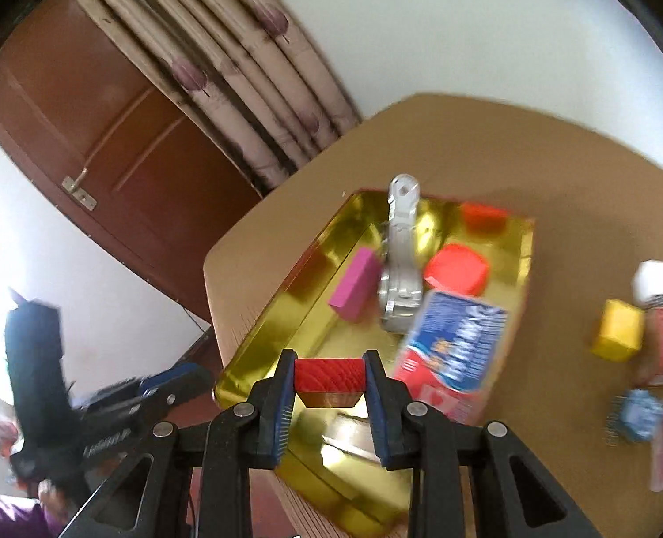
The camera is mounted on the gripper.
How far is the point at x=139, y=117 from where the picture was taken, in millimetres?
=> The point at x=139, y=117 sits about 638 millimetres away.
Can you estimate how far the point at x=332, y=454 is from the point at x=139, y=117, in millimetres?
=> The distance is about 1030 millimetres.
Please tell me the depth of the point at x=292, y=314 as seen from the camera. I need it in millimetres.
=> The camera is 247 millimetres from the point at x=292, y=314.
